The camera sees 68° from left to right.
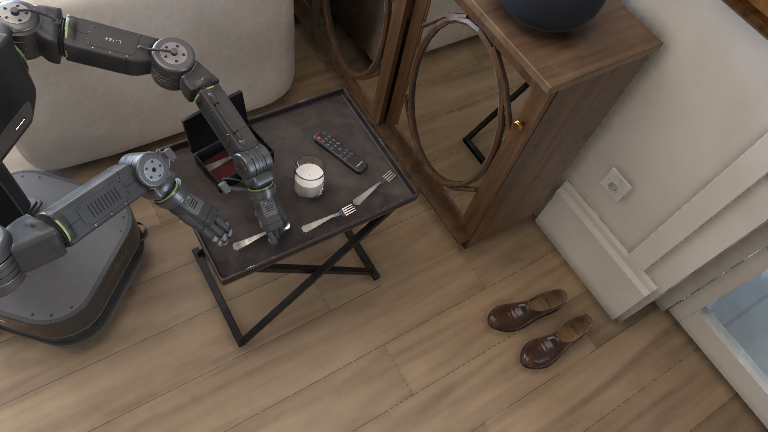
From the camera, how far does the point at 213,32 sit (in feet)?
6.081

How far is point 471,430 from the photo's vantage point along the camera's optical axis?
1790 mm

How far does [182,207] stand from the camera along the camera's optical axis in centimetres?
111.3

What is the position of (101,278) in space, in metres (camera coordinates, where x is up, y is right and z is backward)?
(-0.175, -0.789, -1.603)

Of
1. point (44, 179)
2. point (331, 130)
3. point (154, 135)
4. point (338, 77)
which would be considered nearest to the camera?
point (331, 130)

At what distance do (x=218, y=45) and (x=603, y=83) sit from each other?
3.984 feet

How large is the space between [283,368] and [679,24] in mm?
1471

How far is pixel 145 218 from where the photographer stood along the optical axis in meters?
1.986

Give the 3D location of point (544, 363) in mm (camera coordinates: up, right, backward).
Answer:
(-491, 534, -1910)

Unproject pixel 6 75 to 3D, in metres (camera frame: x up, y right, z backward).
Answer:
(0.277, -0.745, -1.133)

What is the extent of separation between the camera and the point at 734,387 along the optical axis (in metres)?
1.984

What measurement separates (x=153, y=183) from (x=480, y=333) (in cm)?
127.0

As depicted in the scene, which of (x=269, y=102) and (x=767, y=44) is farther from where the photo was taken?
(x=269, y=102)

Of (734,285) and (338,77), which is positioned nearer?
(734,285)

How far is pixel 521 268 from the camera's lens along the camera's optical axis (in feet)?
6.947

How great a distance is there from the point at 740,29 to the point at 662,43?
18.7 cm

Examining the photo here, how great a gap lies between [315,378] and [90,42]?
1126 millimetres

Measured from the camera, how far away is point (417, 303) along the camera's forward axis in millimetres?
1981

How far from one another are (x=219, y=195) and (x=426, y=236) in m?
0.888

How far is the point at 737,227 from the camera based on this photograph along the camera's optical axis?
152.1cm

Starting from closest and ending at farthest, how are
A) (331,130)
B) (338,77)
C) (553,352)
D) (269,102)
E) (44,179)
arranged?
(331,130) < (44,179) < (553,352) < (269,102) < (338,77)

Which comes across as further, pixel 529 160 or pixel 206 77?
pixel 529 160

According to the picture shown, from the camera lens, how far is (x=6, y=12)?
45.90 inches
